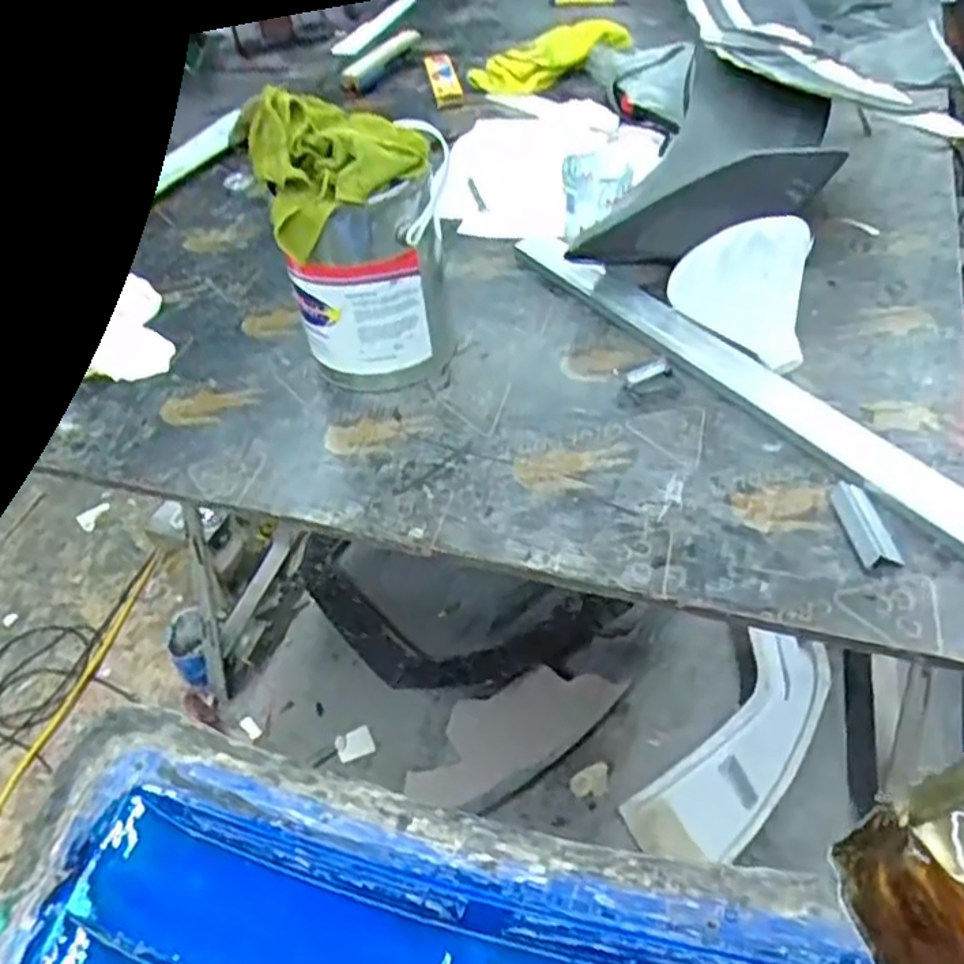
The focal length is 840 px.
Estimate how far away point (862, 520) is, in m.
0.69
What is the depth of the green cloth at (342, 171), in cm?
82.9
